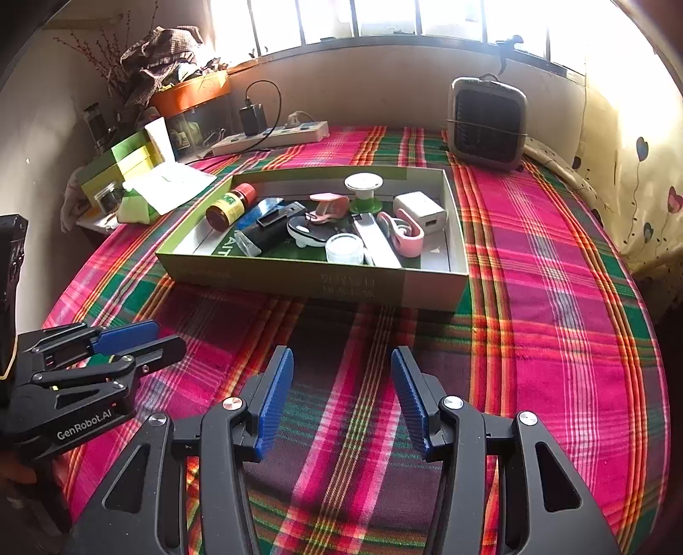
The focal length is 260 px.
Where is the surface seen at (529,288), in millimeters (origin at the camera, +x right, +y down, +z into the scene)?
(148, 1, 166)

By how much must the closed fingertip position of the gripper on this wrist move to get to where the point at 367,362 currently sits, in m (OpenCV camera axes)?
(0.015, 0.008, 0.019)

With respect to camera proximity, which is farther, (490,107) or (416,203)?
(490,107)

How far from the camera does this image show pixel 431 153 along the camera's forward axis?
364 millimetres

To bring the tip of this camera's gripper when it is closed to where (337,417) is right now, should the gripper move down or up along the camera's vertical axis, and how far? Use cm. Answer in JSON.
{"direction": "down", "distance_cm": 3.3}

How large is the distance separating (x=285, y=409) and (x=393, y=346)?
7.3cm

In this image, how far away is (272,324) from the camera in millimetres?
174

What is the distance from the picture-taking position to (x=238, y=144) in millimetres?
466

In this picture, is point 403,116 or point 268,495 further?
point 403,116

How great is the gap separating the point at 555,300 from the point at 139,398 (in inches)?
12.76

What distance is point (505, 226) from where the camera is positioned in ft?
0.72

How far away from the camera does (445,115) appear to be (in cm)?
44.2

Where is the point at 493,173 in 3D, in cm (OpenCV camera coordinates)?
(22.0, -16.1, 30.5)

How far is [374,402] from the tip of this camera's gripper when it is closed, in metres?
0.03

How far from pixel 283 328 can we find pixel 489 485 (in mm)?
159

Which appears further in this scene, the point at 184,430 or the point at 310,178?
the point at 310,178

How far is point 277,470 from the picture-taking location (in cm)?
10.9

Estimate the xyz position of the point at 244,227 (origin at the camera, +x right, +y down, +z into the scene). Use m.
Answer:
(-0.090, -0.055, 0.232)

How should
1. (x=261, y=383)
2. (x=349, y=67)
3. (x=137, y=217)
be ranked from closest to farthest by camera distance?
(x=261, y=383) < (x=137, y=217) < (x=349, y=67)

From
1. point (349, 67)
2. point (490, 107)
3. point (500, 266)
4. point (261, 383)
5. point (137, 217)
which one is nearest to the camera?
point (261, 383)

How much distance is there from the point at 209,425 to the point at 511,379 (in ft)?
0.51

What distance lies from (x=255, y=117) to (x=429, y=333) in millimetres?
527

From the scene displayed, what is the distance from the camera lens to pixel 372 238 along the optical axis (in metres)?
0.20

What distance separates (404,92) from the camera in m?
0.44

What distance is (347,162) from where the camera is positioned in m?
0.35

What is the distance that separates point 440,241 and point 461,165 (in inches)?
7.84

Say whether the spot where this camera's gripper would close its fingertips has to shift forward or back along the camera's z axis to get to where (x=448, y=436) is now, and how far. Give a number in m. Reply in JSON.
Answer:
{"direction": "back", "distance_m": 0.063}
